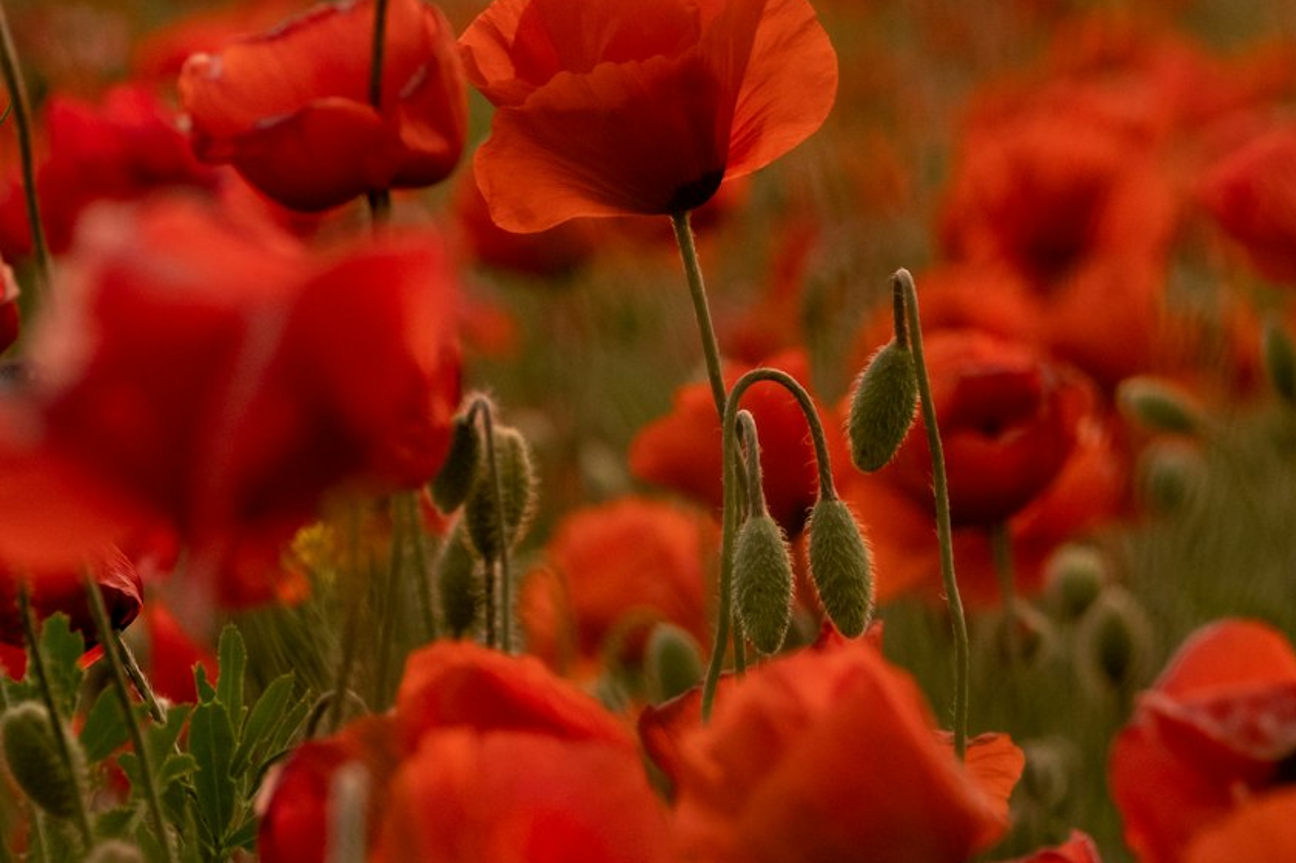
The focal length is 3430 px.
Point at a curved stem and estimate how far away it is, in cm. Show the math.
Pixel: (701, 308)
Opposite edges: (680, 213), (725, 410)
Size in pixels = sqrt((725 - 680)^2 + (410 - 213)^2) = 202 px
Actual size ≈ 3.3 cm
Depth = focal length * actual size / size in pixels = 3430 * 3.3 / 202 = 56.0 cm
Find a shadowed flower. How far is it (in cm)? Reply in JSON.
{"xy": [811, 822], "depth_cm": 44.3}
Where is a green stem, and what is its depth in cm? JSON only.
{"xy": [957, 601], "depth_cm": 53.9}
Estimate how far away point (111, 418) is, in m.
0.404
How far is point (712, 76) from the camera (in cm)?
57.4
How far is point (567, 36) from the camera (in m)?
0.574
